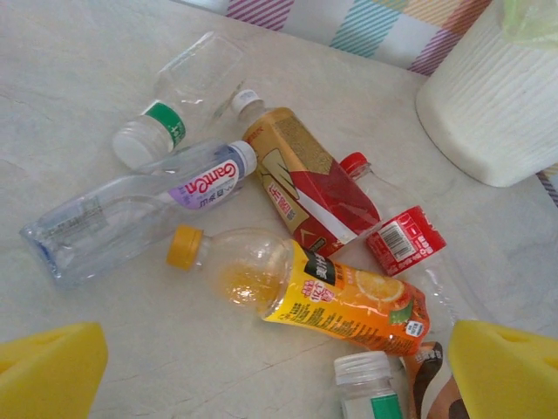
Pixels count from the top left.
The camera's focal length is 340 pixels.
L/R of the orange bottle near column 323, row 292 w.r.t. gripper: Right.
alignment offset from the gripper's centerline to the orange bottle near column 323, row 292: Right by 0.034 m and down by 0.085 m.
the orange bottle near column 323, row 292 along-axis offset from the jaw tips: 0.122 m.
